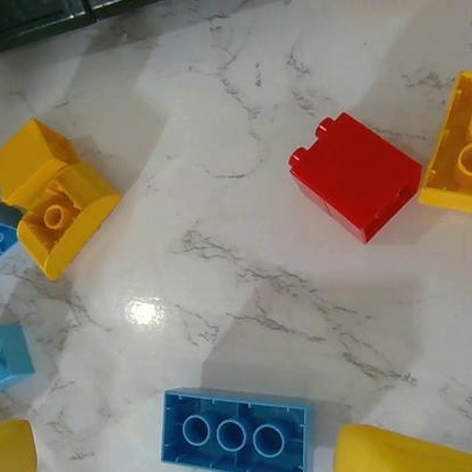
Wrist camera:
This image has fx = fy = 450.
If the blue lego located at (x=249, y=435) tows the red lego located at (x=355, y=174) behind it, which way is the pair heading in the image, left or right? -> Left.
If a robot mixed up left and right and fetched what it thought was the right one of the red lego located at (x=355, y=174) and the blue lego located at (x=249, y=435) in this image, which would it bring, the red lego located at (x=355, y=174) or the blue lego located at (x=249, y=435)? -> The blue lego.
